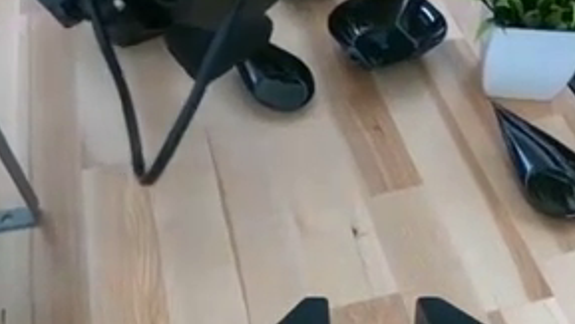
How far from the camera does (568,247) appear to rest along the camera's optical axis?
1.265 ft

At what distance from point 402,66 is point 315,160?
117 mm

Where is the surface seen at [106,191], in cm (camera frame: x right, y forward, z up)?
(-11.8, 42.7, -2.0)

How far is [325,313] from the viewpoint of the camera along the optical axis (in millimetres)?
96

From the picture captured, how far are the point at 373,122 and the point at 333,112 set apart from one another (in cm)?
3.0

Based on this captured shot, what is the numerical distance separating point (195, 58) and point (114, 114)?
13.4cm

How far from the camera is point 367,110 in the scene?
1.540 ft

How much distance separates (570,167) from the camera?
0.408 meters

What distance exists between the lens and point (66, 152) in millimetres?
453

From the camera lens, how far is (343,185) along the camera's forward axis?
0.424 metres

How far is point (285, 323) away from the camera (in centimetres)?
9.4

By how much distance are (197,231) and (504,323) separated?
0.191m

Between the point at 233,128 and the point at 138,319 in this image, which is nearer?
the point at 138,319

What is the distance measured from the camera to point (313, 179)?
16.84 inches

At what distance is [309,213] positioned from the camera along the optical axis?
16.14 inches

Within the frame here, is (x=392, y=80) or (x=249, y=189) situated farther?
(x=392, y=80)

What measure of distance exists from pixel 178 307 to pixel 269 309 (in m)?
0.053

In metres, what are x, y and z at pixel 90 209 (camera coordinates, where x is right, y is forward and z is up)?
(-0.126, 0.418, -0.031)

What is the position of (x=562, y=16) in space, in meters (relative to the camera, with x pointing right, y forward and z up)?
(0.173, 0.406, 0.091)

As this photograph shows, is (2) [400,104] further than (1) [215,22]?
Yes

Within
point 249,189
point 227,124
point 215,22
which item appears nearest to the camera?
point 215,22

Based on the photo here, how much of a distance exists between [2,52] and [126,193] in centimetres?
18.9

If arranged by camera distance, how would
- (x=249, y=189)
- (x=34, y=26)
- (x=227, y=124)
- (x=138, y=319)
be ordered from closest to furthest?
(x=138, y=319)
(x=249, y=189)
(x=227, y=124)
(x=34, y=26)
